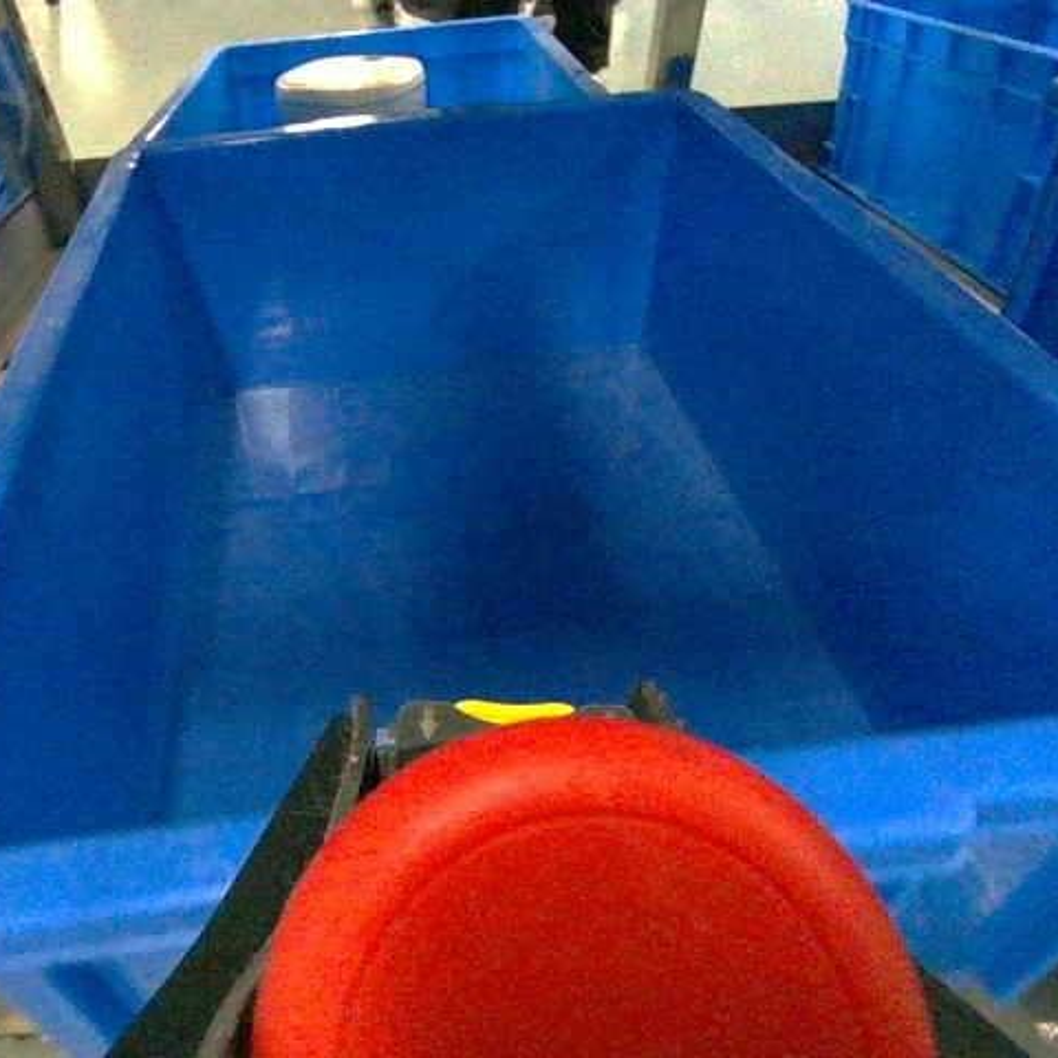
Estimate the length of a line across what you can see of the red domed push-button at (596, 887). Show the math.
True size: about 4.0 cm
Opposite edges: (296, 887), (873, 887)
Apparent size = 873 - 296 = 577 px
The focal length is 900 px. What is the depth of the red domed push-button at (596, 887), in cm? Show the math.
Depth = focal length * true size / apparent size = 900 * 4.0 / 577 = 6.2 cm
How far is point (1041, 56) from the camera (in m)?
0.624
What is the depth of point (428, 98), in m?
0.924
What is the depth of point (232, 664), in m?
0.443
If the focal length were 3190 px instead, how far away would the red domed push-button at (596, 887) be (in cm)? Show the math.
Depth = focal length * true size / apparent size = 3190 * 4.0 / 577 = 22.1 cm
